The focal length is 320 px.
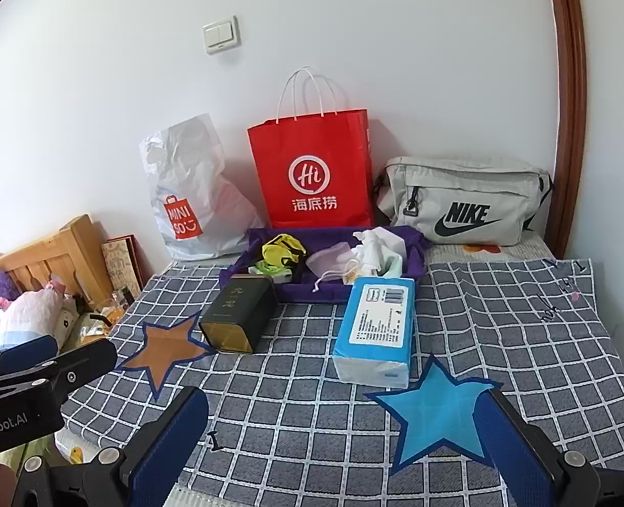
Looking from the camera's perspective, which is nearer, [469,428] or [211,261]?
[469,428]

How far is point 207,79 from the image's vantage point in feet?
2.214

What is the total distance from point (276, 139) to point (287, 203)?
145 millimetres

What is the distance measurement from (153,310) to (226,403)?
1.029 feet

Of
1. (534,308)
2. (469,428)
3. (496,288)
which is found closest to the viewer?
(469,428)

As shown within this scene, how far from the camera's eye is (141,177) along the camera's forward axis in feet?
2.768

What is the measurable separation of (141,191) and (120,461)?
3.189ft

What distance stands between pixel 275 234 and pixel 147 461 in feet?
2.145

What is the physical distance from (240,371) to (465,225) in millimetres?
500

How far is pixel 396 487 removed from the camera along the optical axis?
0.239 meters

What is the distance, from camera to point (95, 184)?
0.881 m

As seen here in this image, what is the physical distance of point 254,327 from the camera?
1.477ft

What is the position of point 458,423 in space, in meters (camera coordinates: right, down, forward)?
(0.160, 0.185, 0.283)

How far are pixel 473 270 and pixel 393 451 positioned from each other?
37.9 centimetres

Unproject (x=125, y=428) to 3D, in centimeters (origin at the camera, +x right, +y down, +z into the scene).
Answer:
(-27.8, 23.6, 34.3)

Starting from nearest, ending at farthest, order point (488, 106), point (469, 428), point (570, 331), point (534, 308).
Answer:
point (469, 428) → point (570, 331) → point (534, 308) → point (488, 106)

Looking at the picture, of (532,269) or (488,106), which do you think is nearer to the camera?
(532,269)

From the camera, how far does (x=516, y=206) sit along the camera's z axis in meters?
0.548

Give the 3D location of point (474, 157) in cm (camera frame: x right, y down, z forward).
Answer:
(37.8, -24.2, 65.6)

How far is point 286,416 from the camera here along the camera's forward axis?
0.341m

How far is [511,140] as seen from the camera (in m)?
0.611

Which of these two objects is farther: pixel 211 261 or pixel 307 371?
pixel 211 261

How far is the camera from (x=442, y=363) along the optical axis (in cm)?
37.1
